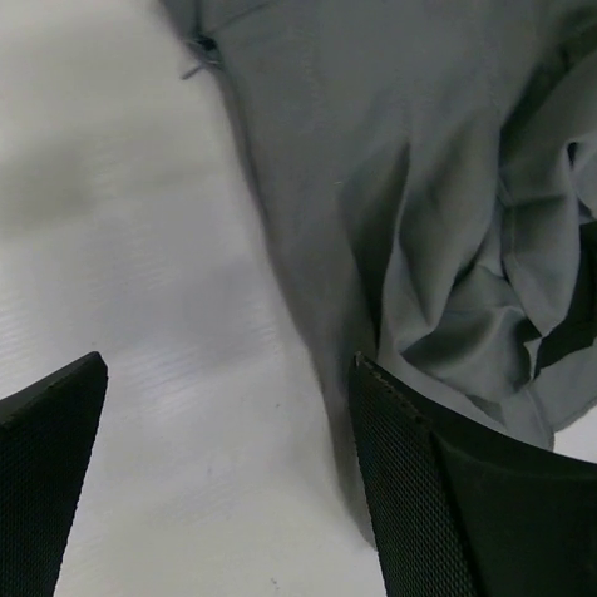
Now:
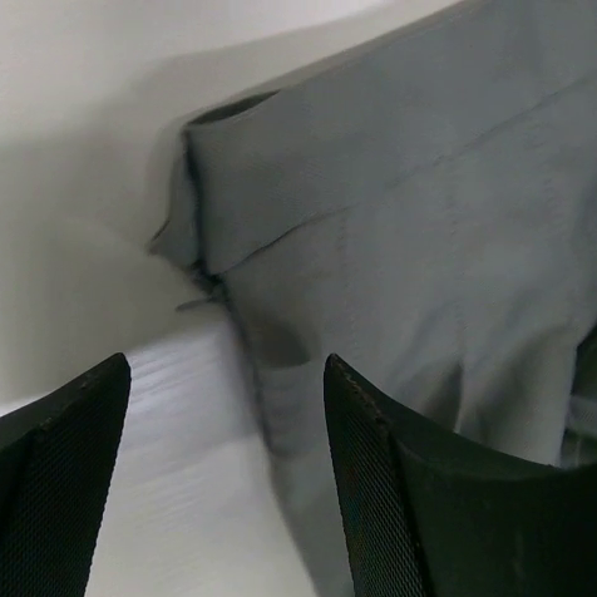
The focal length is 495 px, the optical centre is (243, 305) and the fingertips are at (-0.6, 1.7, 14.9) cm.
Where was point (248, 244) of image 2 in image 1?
[233, 6]
